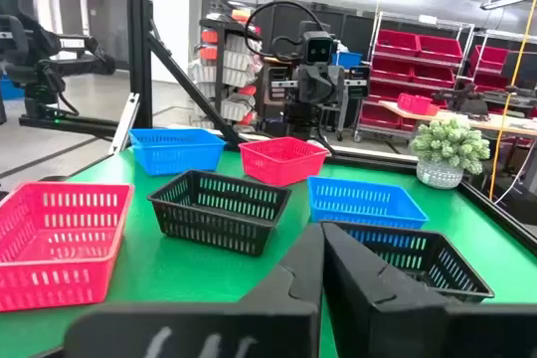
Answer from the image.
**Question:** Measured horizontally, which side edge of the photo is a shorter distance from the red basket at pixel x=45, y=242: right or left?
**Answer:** Left

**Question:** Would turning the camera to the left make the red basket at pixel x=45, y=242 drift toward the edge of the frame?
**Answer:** No

